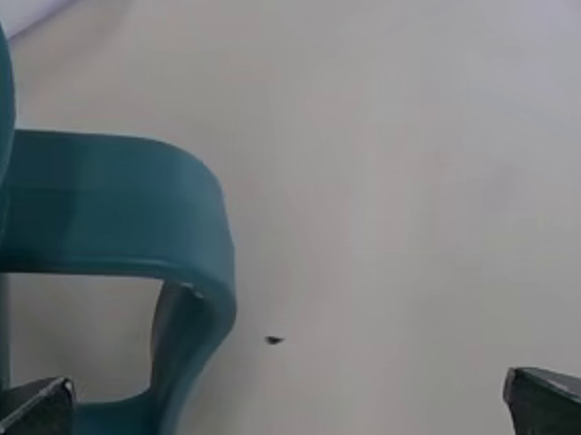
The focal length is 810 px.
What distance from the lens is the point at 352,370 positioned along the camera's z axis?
0.177 m

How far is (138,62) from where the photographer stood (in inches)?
8.66

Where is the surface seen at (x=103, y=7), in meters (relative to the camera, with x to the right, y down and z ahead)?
(-0.052, -0.058, 0.230)

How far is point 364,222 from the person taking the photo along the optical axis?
0.207 metres

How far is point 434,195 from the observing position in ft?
0.723

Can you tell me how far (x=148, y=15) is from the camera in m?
0.232

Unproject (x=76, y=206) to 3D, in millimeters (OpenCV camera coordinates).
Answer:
(-24, -1, 91)

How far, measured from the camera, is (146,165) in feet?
0.327

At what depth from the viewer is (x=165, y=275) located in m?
0.093

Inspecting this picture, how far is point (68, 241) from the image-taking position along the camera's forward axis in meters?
0.086

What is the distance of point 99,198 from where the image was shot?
9.3 cm

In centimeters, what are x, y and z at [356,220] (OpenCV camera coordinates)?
(1.6, 0.1, 20.6)
